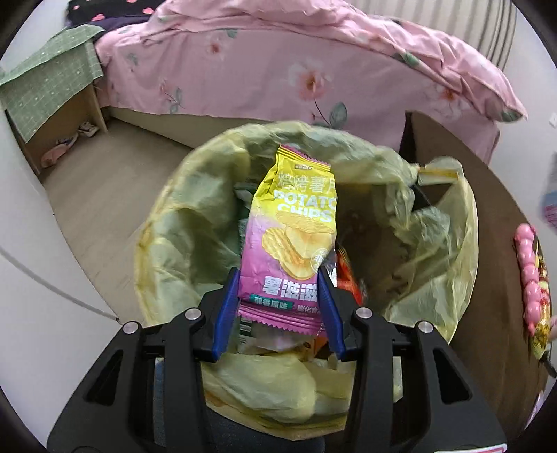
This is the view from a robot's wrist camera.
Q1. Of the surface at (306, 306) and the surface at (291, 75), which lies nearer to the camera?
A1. the surface at (306, 306)

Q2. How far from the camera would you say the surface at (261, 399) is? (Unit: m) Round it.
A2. 0.07 m

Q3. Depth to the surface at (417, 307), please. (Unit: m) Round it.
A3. 0.11 m

